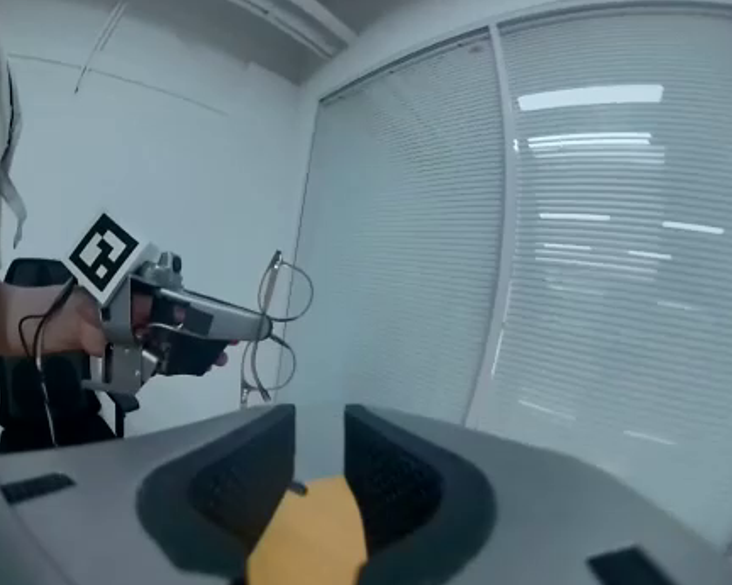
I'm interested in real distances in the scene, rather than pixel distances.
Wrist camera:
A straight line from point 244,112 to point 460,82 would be 48.6in long.
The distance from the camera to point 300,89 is 58.5in.
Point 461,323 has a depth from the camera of 34.3in.
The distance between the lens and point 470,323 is 33.7in.
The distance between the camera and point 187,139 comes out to 40.5in.
